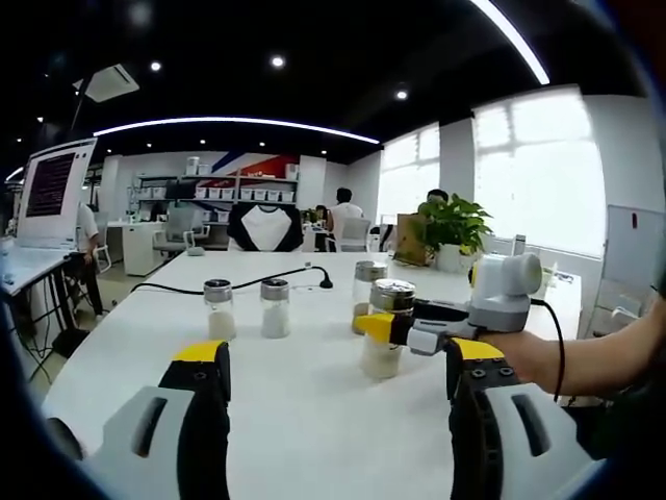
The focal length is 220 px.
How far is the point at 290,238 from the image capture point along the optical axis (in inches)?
51.95

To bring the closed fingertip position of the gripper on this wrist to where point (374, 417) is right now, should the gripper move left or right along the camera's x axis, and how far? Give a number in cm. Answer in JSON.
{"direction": "right", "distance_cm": 3.7}

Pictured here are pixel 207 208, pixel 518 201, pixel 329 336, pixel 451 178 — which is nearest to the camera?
pixel 329 336

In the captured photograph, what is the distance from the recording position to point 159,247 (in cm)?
207.2

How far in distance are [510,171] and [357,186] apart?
12.347 ft

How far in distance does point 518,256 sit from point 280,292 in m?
0.302

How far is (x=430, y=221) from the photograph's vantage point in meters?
0.972

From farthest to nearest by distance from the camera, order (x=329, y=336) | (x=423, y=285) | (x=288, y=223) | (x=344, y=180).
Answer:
(x=344, y=180) > (x=288, y=223) > (x=423, y=285) > (x=329, y=336)

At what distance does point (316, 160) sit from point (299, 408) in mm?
5468

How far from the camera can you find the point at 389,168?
4076mm

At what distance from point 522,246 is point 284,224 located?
4.478ft

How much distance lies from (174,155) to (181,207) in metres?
2.678

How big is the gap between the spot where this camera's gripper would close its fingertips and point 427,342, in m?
0.105

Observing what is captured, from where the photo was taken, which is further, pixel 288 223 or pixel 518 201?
pixel 518 201

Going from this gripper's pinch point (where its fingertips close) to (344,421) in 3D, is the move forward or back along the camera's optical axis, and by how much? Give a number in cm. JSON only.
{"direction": "forward", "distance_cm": 4.2}

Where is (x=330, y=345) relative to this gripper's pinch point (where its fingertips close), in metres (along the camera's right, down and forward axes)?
(-0.014, 0.101, 0.191)

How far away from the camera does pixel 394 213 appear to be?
3910 millimetres

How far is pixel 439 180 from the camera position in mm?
2822

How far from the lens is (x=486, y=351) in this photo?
0.082 m

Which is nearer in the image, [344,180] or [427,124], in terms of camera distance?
[427,124]

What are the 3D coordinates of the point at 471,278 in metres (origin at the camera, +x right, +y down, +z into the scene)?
(0.134, 0.032, 0.193)

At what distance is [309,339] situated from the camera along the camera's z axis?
32.7 cm

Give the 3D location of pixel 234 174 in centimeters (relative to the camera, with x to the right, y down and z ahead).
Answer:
(-252.8, -174.0, 457.7)

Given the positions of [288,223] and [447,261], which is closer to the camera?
[447,261]

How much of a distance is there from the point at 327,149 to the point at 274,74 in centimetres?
303.2

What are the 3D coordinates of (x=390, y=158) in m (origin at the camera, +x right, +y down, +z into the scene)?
(0.997, -1.769, 4.043)

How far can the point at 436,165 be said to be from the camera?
293.2 cm
